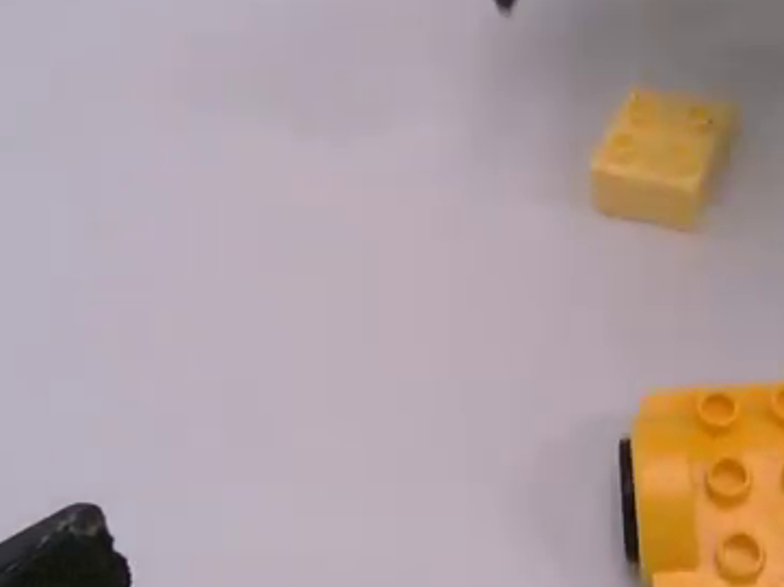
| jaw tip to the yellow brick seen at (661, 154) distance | 164mm |
